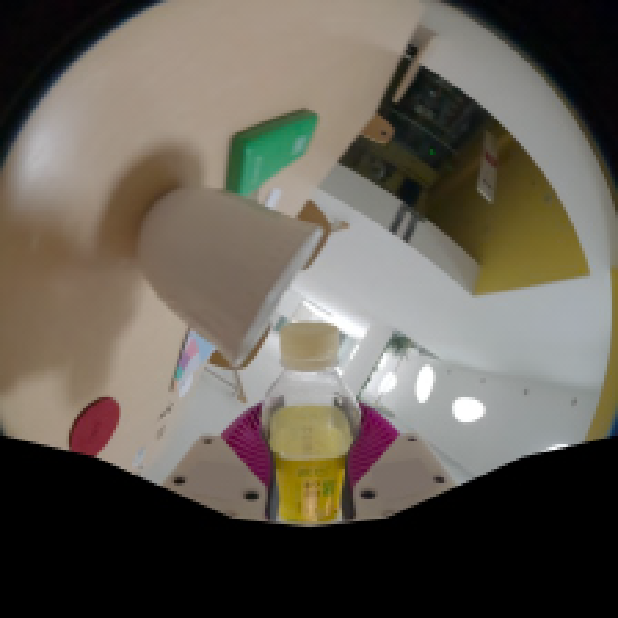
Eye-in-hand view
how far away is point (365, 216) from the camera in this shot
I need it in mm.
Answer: 4158 millimetres.
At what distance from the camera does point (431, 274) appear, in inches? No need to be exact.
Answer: 170 inches.
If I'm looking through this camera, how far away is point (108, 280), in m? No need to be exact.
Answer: 0.12 metres.
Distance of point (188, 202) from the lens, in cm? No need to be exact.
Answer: 12 centimetres.
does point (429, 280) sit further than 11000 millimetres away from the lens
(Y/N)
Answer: N.
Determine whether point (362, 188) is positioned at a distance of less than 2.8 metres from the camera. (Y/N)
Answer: N.
